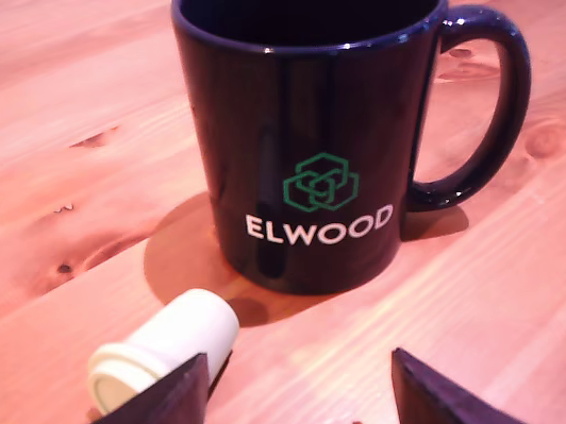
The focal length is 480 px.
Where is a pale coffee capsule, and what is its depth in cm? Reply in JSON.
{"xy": [165, 349], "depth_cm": 12.4}
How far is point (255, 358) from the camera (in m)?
0.171
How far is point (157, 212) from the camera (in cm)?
22.8
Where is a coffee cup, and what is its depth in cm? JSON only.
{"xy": [313, 138], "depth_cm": 13.8}
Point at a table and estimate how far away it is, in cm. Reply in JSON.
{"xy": [31, 160], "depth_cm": 26.2}
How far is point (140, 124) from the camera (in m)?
0.282
